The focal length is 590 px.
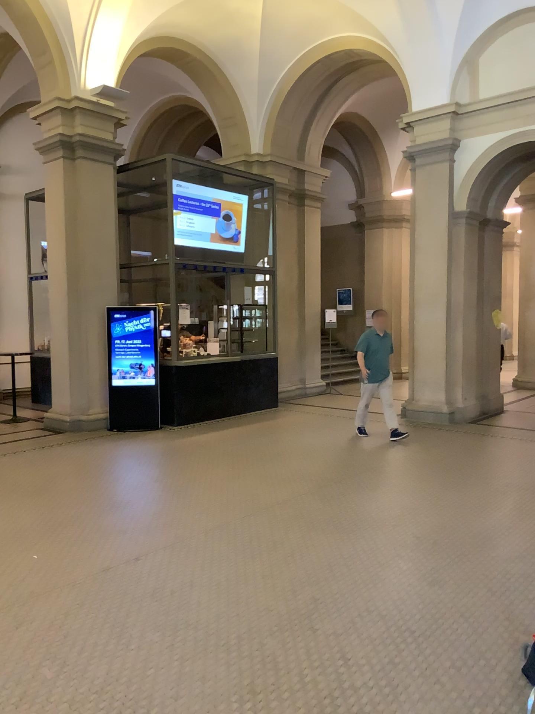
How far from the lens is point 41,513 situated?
16.0 ft

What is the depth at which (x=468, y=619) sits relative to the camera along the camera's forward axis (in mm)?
3164

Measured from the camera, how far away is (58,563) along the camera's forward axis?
154 inches

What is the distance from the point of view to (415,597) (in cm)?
342

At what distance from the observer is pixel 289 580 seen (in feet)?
11.9

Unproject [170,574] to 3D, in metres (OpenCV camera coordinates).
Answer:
(-0.60, 1.41, 3.72)

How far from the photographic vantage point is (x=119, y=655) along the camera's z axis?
2850 mm

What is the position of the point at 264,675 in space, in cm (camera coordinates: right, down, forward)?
(-1, 148, 269)

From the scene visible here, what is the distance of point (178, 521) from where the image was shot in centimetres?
465

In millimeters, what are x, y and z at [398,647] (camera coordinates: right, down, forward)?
(649, 1461, 2910)

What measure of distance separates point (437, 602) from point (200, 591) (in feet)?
4.47

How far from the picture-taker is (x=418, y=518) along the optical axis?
469cm

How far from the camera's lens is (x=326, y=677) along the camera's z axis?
2.68 meters

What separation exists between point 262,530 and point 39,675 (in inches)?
79.7
